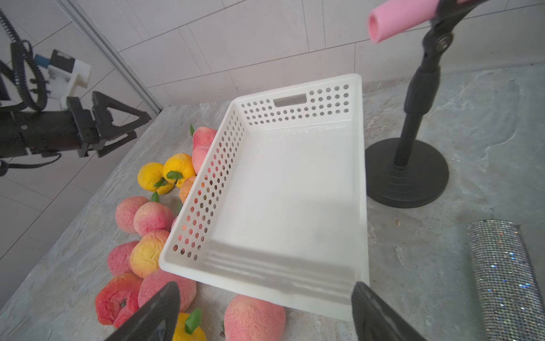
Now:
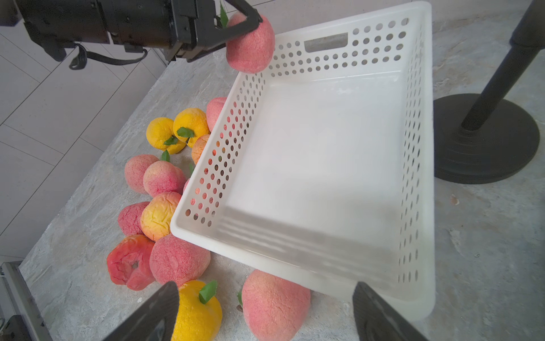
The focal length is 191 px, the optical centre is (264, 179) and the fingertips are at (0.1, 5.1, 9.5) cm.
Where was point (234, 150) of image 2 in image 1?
[218, 189]
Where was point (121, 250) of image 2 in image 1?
[110, 289]
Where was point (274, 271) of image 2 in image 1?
[253, 294]
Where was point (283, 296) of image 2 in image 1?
[259, 316]
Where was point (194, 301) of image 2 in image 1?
[180, 331]
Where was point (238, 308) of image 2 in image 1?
[221, 335]
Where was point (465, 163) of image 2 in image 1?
[400, 192]
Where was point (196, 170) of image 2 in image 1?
[183, 208]
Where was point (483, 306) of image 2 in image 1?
[424, 309]
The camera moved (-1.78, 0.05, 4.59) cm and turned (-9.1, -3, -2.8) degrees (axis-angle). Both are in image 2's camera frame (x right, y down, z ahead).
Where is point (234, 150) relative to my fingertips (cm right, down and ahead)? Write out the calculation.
In image 1: (218, 189)
Lens distortion: small
With the camera's turn undone = (218, 189) rotated by (9.1, 3, 2.8) degrees = (229, 157)
Parallax in y = 157 − 150 = 7 px, too small to triangulate
Depth ≈ 33.2 cm
Right of the camera ≈ -5.1 cm
Down from the camera ≈ -4.8 cm
Offset = (right, down, depth) − fingertips = (-5.1, -4.8, 33.2) − (0.1, 5.1, 9.5) = (-5.2, -9.9, 23.7) cm
Between the fingers? no
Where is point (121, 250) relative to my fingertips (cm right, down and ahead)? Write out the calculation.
In image 1: (110, 289)
Lens distortion: small, but non-square pixels can throw off triangulation
Depth ≈ 26.7 cm
Right of the camera ≈ -20.0 cm
Down from the camera ≈ 9.1 cm
Offset = (right, down, depth) − fingertips = (-20.0, 9.1, 26.7) − (0.1, 5.1, 9.5) = (-20.1, 4.0, 17.2) cm
Between the fingers? no
